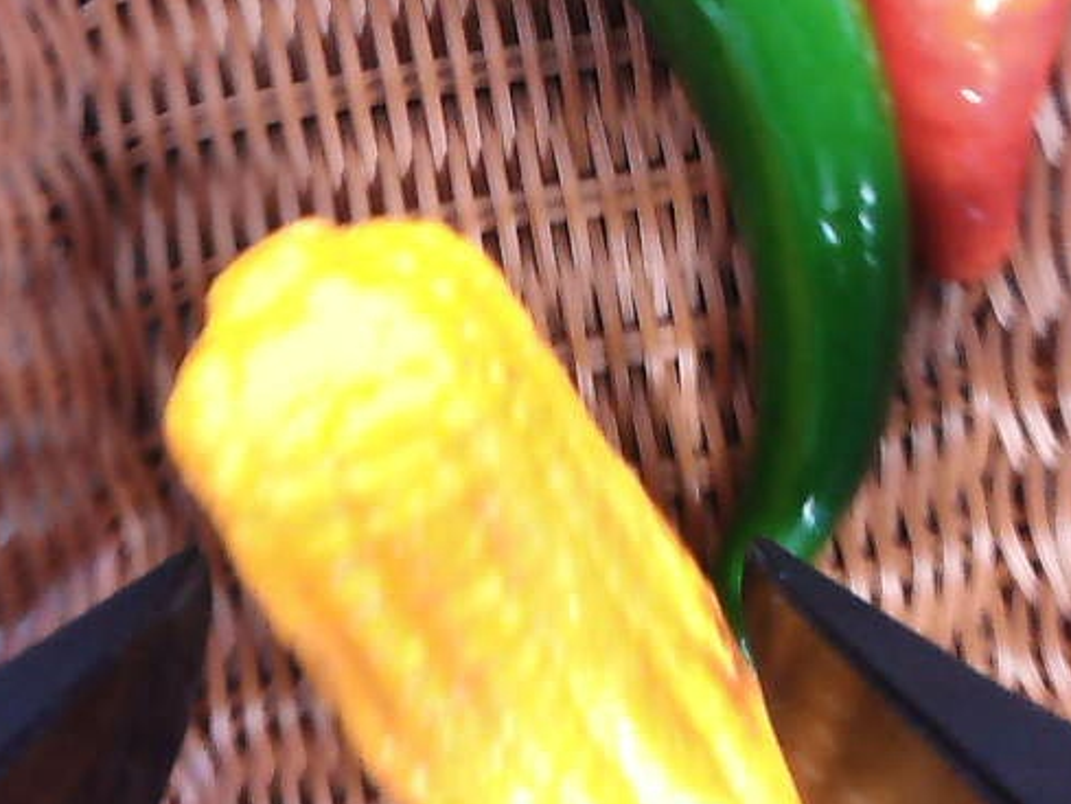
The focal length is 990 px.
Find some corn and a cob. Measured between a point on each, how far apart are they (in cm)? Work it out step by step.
Corn: pixel (476, 561), depth ≈ 10.7 cm
Cob: pixel (465, 638), depth ≈ 10.8 cm
Gap across the image ≈ 0.9 cm
Depth gap = 10.8 - 10.7 = 0.1 cm
Straight-line distance = √(gap across the image² + depth gap²) = √(0.9² + 0.1²) = 0.9 cm
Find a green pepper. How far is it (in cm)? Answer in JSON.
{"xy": [772, 178], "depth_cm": 13.3}
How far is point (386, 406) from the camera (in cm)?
10.4
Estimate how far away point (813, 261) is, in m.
0.133
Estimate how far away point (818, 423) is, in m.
0.138
